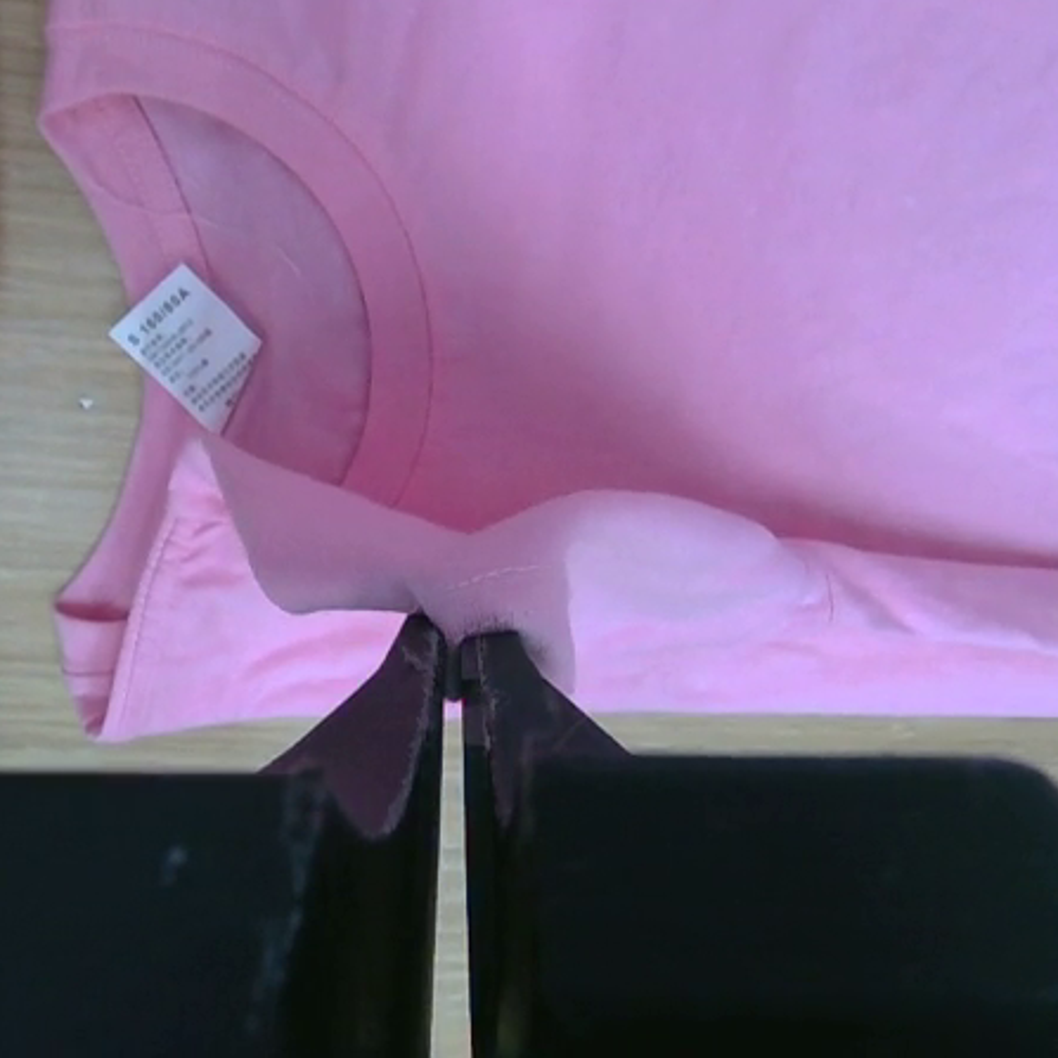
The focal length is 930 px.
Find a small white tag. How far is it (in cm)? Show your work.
Position in the image: (183, 334)
Opposite edges: (145, 298), (239, 388)
Apparent size = √((239 − 145)² + (388 − 298)²) = 130 px
Physical size ≈ 3.6 cm
Depth = focal length × physical size / apparent size = 930 × 3.6 / 130 = 25.8 cm
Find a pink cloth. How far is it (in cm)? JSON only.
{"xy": [734, 294], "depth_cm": 28.5}
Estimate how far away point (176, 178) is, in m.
0.251
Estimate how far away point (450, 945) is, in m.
0.071
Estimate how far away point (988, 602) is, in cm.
33.1
